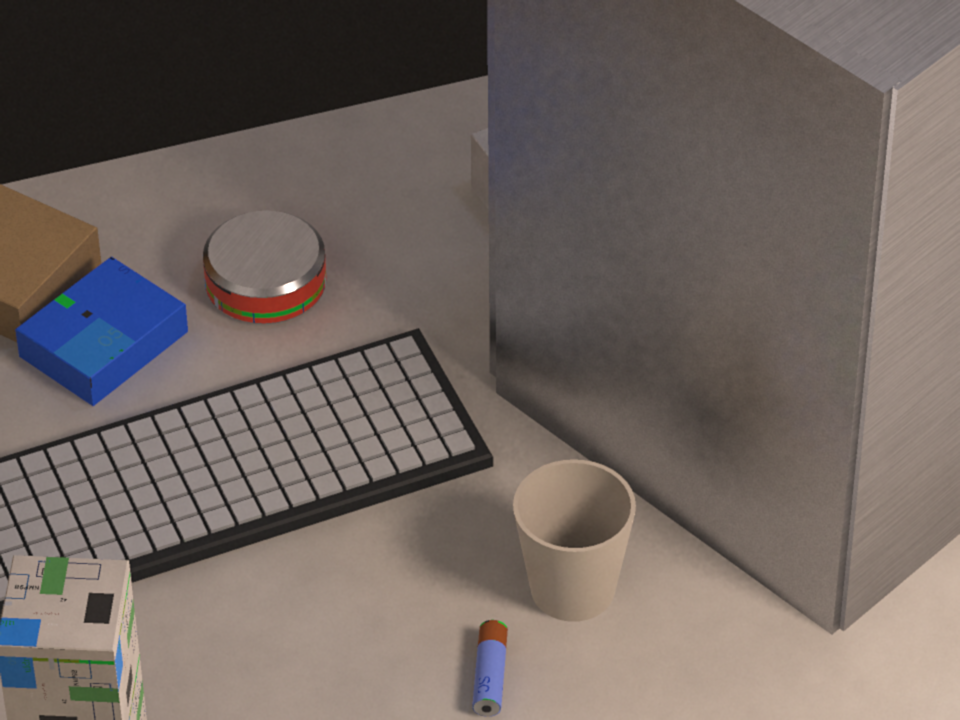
The box seen at x=102, y=330 has a depth from the camera of 259 centimetres.
Measured from the camera, the cup seen at x=573, y=536 is 247 centimetres away.
The distance from the camera to the can seen at x=264, y=267 comes out to 262 centimetres.
